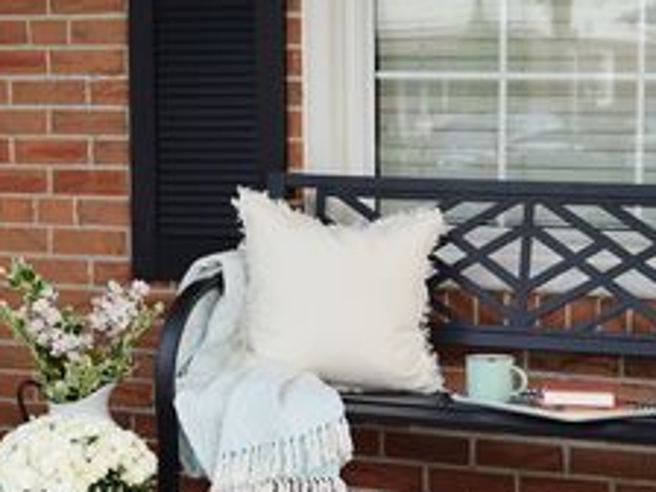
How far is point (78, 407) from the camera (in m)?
5.090
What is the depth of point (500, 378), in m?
4.809
